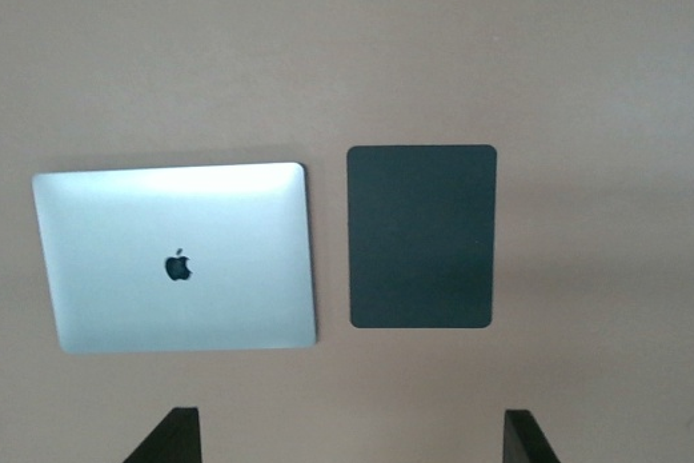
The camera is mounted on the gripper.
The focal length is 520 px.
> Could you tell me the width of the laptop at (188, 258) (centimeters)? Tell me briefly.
The laptop at (188, 258) is roughly 21.1 cm across.
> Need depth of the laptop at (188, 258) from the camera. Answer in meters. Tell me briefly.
In camera coordinates, the laptop at (188, 258) has a depth of 0.584 m.
